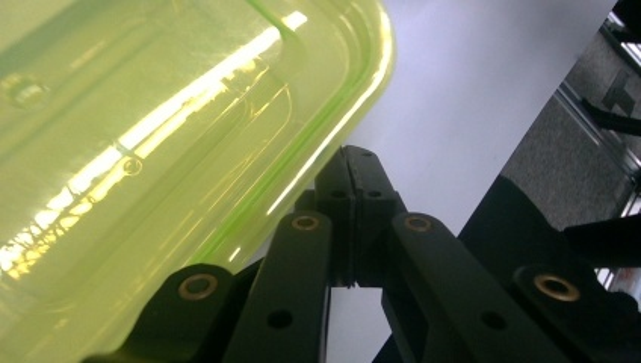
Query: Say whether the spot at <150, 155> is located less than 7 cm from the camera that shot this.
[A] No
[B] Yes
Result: A
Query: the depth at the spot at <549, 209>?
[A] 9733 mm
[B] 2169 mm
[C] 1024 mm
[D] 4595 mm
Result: C
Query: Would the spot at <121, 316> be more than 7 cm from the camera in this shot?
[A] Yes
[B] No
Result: A
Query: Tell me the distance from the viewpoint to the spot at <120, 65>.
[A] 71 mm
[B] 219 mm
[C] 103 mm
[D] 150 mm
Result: C
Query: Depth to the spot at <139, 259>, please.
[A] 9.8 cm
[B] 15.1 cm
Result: A
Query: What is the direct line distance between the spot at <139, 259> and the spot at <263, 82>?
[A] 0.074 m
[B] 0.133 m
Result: A
